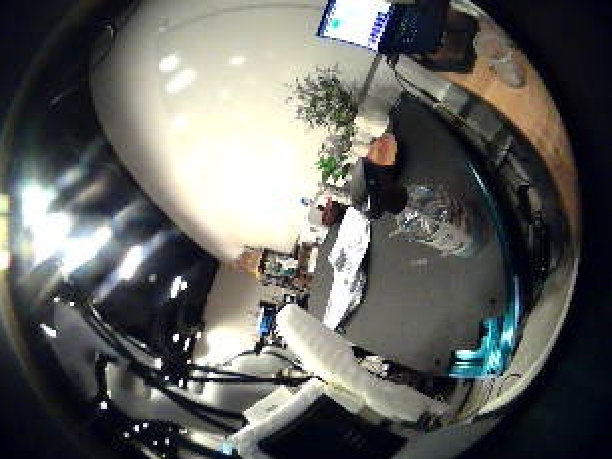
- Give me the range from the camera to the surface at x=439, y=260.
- 221mm
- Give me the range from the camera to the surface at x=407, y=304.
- 265mm
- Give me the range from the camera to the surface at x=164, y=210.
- 2610mm
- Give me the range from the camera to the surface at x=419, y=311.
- 229mm
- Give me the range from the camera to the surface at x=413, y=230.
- 145mm
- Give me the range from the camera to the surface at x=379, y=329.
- 318mm
